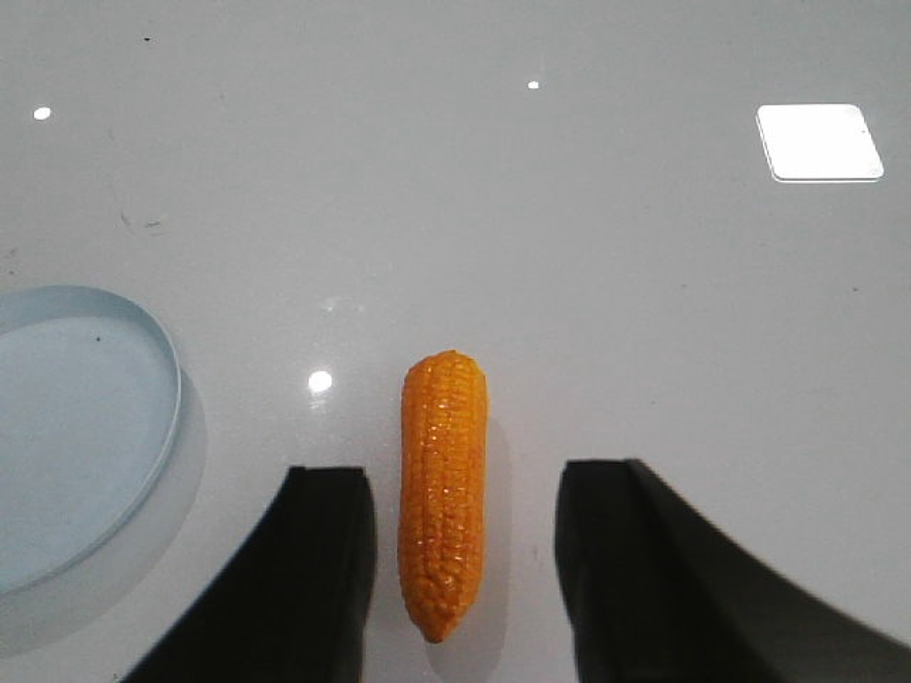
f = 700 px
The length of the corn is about 13.5 centimeters.
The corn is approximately 3.8 centimeters in width.
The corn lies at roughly 34.5 centimeters from the camera.
